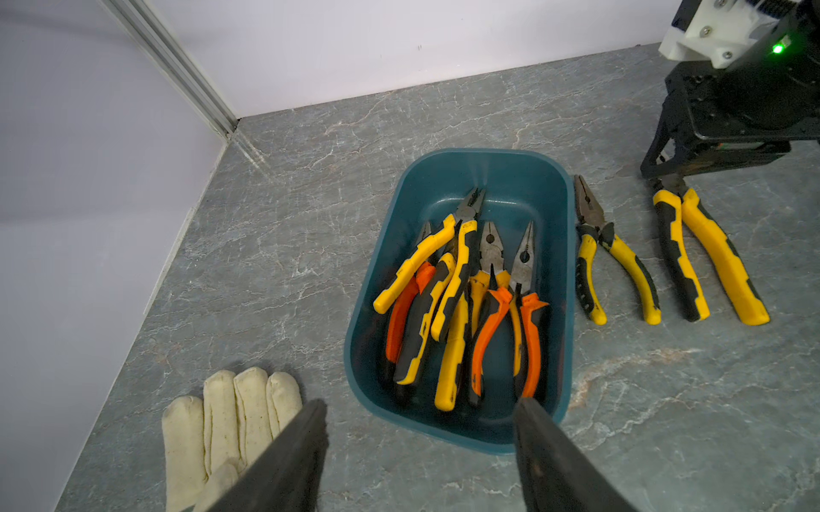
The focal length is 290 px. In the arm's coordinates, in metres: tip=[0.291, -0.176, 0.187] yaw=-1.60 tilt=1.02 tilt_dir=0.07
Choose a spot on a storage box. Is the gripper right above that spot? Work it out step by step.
Storage box: at (511, 177)
Going straight down, the gripper lands at: (443, 426)
Error right in the picture ≈ 0.084 m
Error up in the picture ≈ 0.219 m
Picture right, in the arm's axes = (cos(yaw), sin(yaw)) = (cos(-1.60), sin(-1.60)) = (-0.029, -1.000)
Picture up, in the arm's axes = (-sin(yaw), cos(yaw)) = (1.000, -0.029)
Move = error right × picture right + error up × picture up = 0.084 × (-0.029, -1.000) + 0.219 × (1.000, -0.029) = (0.217, -0.090) m
Goal = tip + move = (0.291, -0.176) + (0.217, -0.090) = (0.508, -0.266) m
Length of the move = √(0.217² + (-0.090)²) = 0.235 m
Lined up (within 0.02 m)? 0.235 ≥ 0.02, so no
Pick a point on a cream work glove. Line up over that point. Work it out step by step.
Cream work glove: at (230, 417)
Going straight down, the gripper lands at: (443, 426)
Error right in the picture ≈ -0.206 m
Error up in the picture ≈ 0.010 m
Picture right, in the arm's axes = (cos(yaw), sin(yaw)) = (cos(-1.60), sin(-1.60)) = (-0.029, -1.000)
Picture up, in the arm's axes = (-sin(yaw), cos(yaw)) = (1.000, -0.029)
Move = error right × picture right + error up × picture up = -0.206 × (-0.029, -1.000) + 0.010 × (1.000, -0.029) = (0.016, 0.206) m
Goal = tip + move = (0.291, -0.176) + (0.016, 0.206) = (0.307, 0.030) m
Length of the move = √(0.016² + 0.206²) = 0.207 m
Already lined up (within 0.02 m)? 0.207 ≥ 0.02, so no
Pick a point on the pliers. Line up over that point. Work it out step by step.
Pliers: at (458, 285)
Going straight down, the gripper lands at: (443, 426)
Error right in the picture ≈ 0.018 m
Error up in the picture ≈ 0.101 m
Picture right, in the arm's axes = (cos(yaw), sin(yaw)) = (cos(-1.60), sin(-1.60)) = (-0.029, -1.000)
Picture up, in the arm's axes = (-sin(yaw), cos(yaw)) = (1.000, -0.029)
Move = error right × picture right + error up × picture up = 0.018 × (-0.029, -1.000) + 0.101 × (1.000, -0.029) = (0.100, -0.021) m
Goal = tip + move = (0.291, -0.176) + (0.100, -0.021) = (0.391, -0.197) m
Length of the move = √(0.100² + (-0.021)²) = 0.102 m
Already lined up (within 0.02 m)? 0.102 ≥ 0.02, so no
